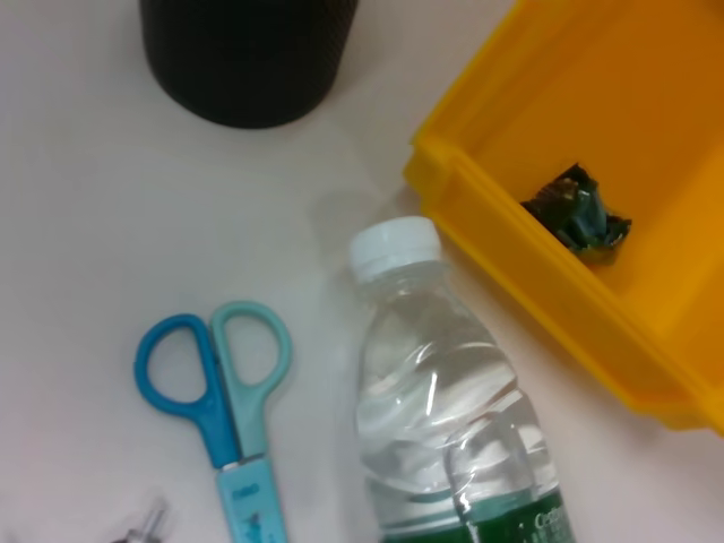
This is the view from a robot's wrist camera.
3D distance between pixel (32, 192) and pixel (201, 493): 12 centimeters
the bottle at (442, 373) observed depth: 21 centimeters
